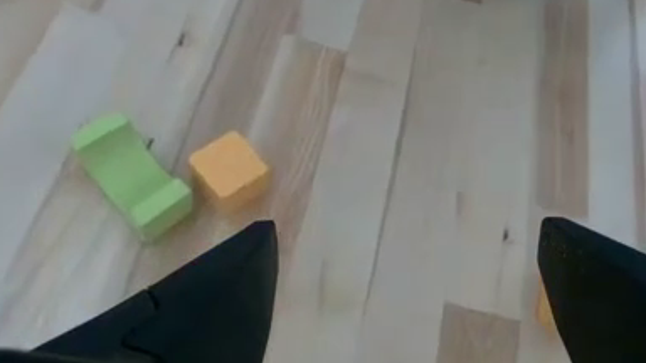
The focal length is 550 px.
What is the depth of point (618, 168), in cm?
37.4
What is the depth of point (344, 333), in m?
0.284
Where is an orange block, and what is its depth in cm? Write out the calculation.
Pixel: (227, 167)
Edge pixels: (204, 191), (256, 151)
Span in the image = sqrt((256 - 204)**2 + (191 - 151)**2) = 66 px
Real span ~ 3.3 cm
Distance from the camera = focal length * real span / span in the image = 550 * 3.3 / 66 = 27.5 cm
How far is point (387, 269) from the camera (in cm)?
30.5
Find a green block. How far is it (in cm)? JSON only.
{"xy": [132, 175], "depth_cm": 28.4}
